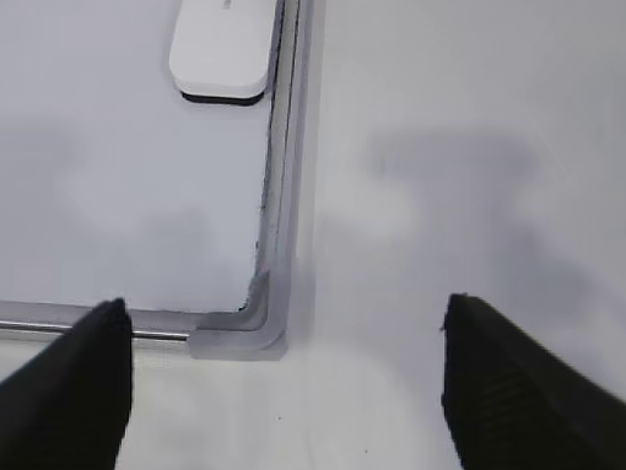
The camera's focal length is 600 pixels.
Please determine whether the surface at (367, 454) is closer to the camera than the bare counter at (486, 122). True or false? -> True.
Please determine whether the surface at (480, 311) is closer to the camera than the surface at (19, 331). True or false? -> True.
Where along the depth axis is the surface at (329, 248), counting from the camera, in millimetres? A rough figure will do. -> That's 351 mm.
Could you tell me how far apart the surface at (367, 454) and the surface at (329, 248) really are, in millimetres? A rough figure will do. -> About 113 mm, straight-line.
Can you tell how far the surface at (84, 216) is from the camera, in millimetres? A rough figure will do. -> It's about 351 mm away.
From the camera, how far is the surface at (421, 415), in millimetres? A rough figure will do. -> 307 mm from the camera.
